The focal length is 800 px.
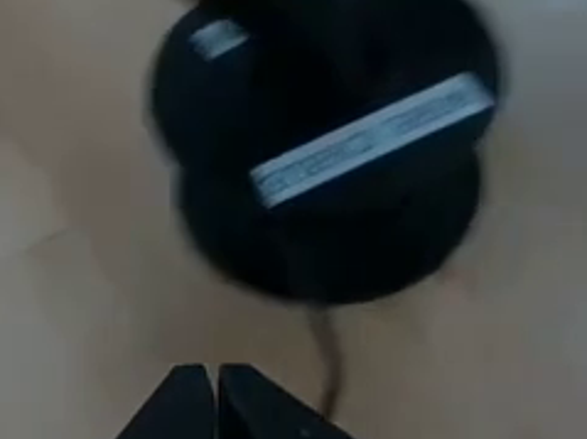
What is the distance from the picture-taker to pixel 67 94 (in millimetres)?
211

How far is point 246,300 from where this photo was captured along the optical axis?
171 millimetres

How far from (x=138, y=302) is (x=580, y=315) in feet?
0.29

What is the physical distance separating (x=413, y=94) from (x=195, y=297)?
61 millimetres

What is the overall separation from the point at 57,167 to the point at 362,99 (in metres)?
0.08

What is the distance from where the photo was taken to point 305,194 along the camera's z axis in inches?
5.76

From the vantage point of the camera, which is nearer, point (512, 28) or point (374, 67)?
point (374, 67)

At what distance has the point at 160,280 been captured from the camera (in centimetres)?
17.5

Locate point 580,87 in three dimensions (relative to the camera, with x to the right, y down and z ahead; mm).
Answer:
(64, -30, 200)

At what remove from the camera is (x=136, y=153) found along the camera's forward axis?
197 mm

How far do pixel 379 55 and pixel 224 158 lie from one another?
0.122 ft

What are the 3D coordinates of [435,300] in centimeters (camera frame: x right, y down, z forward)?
(2.8, 1.7, 16.9)

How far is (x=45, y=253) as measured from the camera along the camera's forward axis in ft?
0.59

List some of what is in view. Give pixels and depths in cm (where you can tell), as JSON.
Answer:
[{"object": "cord", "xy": [327, 349]}, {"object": "spool", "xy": [327, 109], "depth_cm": 15.5}]

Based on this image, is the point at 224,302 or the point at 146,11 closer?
the point at 224,302

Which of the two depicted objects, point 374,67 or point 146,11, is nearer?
point 374,67

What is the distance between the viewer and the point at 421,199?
170 millimetres

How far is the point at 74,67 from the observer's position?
8.55 inches
